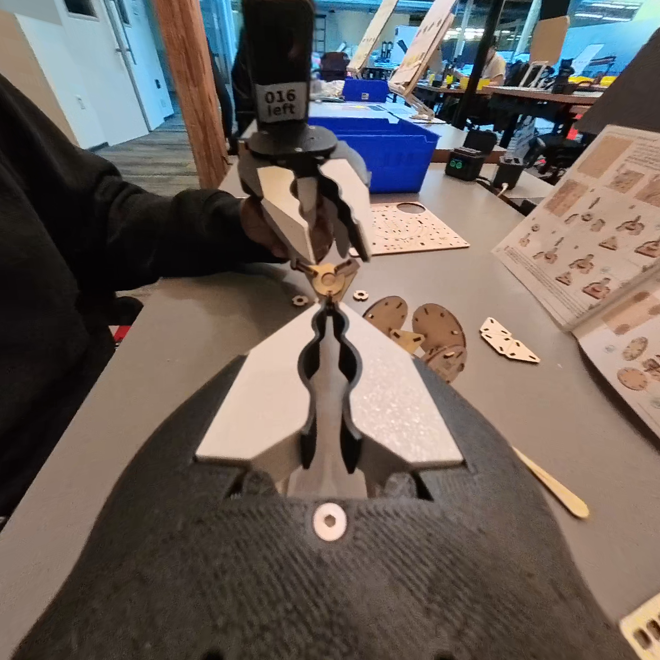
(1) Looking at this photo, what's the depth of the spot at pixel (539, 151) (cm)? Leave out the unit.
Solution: 57.6
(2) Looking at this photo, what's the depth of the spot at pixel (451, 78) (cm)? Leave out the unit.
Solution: 353.9
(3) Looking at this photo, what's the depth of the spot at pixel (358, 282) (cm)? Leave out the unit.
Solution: 34.4
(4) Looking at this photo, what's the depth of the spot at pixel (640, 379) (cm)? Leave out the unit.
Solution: 21.6
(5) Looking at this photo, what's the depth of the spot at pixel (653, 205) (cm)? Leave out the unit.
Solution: 25.3
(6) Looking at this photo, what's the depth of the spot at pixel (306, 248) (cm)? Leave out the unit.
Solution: 16.7
